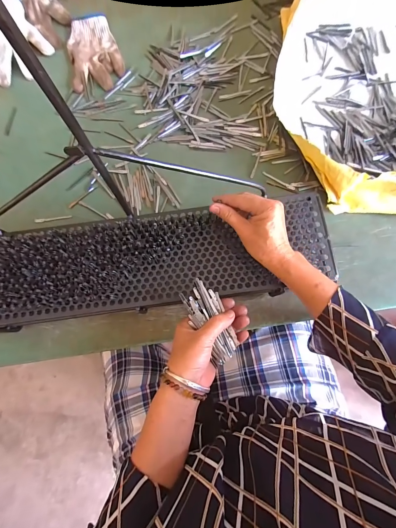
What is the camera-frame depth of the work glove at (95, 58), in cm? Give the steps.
Edges: (103, 15), (104, 90)
Real size parallel to the image plane ≈ 15.8 cm
Size in pixels = sqrt((104 - 103)^2 + (90 - 15)^2) = 75 px
Focal length ≈ 260 px
Depth = focal length * real size / size in pixels = 260 * 15.8 / 75 = 54.8 cm
